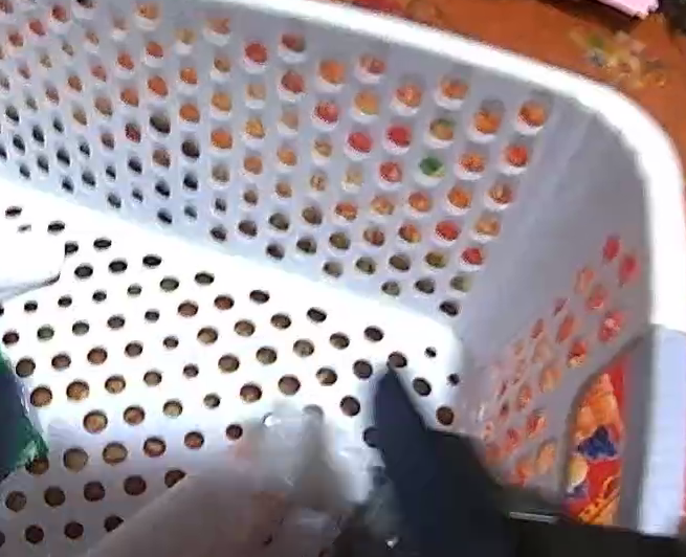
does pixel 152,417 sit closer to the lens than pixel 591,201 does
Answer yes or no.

No.

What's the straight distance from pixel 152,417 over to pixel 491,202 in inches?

5.2

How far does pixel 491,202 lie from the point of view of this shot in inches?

7.6

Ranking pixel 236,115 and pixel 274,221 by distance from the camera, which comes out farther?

pixel 274,221

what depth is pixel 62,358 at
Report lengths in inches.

8.6

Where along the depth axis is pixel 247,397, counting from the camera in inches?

8.7

